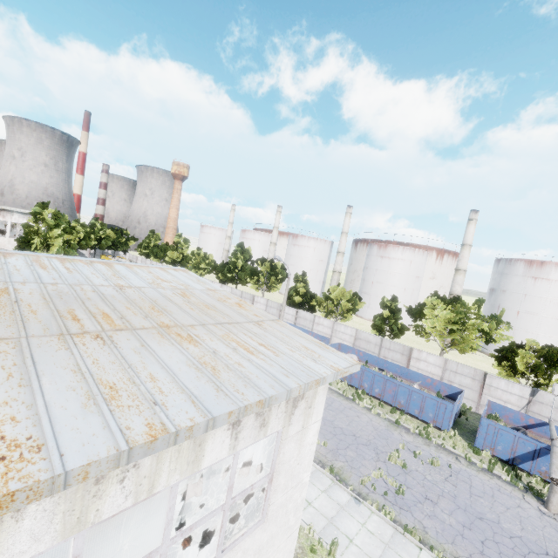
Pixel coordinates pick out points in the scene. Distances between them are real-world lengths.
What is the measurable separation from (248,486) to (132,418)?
321 centimetres

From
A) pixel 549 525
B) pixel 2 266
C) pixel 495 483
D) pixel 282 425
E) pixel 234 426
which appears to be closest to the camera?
pixel 234 426

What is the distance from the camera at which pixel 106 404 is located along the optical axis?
10.6 ft

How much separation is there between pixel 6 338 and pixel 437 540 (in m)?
16.2

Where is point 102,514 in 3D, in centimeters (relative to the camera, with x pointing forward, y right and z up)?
(309, -196, -262)

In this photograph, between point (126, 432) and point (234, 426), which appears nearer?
point (126, 432)

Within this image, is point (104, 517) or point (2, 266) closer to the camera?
point (104, 517)

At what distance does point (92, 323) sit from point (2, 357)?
1557 mm

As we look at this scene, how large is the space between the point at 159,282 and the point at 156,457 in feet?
20.3

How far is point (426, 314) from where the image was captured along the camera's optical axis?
31.6 m

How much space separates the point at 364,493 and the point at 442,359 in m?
17.6

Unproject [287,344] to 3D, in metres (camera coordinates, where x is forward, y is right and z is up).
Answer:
(6.53, 0.19, -1.54)

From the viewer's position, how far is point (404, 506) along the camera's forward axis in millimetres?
12797

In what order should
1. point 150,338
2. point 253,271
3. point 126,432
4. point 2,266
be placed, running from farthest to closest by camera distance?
point 253,271
point 2,266
point 150,338
point 126,432

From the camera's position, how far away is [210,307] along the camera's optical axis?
777 cm

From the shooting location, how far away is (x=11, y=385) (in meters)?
3.13

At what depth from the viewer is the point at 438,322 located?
28.3 metres

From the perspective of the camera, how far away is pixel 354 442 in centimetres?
1702

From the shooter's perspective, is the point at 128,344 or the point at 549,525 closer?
the point at 128,344

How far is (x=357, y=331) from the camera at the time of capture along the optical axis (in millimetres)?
31969

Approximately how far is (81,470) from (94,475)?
0.50ft

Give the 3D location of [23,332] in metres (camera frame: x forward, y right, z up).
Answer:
(4.20, -3.85, -0.81)

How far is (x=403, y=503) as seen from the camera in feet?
42.7
